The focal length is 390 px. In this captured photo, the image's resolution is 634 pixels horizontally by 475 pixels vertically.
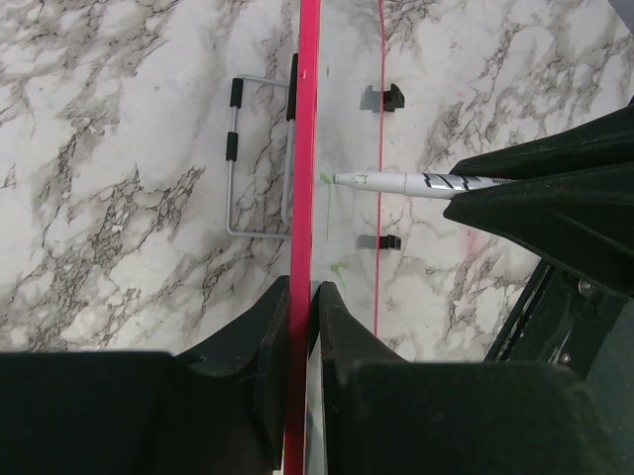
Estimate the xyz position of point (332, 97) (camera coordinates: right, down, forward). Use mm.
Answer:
(5, -58, 155)

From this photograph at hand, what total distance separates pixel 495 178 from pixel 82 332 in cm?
33.2

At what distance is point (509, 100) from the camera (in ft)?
1.571

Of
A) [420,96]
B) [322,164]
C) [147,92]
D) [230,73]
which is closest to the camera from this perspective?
[322,164]

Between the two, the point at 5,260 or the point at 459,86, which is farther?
the point at 459,86

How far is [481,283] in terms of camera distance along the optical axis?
45.7 cm

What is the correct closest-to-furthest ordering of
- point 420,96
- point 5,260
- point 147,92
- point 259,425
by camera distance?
point 259,425, point 5,260, point 147,92, point 420,96

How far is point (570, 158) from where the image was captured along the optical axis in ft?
0.442

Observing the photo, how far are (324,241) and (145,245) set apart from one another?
24.7cm

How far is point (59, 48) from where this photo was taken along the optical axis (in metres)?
0.321

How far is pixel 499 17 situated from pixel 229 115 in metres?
0.367

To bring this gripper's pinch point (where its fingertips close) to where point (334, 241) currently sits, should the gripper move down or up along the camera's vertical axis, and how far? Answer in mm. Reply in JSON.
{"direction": "up", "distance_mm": 19}

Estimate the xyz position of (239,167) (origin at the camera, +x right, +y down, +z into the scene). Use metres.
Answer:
(-0.076, -0.070, 0.366)

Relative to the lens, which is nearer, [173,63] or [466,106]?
[173,63]

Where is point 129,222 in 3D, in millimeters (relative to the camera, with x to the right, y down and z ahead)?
(-165, -17, 335)

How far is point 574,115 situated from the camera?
0.514 metres

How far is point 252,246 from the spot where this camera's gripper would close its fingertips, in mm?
228

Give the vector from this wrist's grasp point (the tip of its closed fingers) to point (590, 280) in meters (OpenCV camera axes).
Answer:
(0.116, -0.003, 0.006)

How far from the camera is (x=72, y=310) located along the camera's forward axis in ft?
1.047

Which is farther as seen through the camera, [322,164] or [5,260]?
[5,260]

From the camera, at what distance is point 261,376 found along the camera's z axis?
76mm

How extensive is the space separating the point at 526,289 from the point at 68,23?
1.810 feet

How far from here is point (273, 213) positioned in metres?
0.375

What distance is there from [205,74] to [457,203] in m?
0.298

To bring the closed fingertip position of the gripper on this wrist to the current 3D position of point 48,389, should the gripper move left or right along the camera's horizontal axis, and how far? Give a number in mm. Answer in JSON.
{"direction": "left", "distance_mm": 16}

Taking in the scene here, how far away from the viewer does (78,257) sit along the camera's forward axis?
0.322m

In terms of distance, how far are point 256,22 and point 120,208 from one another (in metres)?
0.220
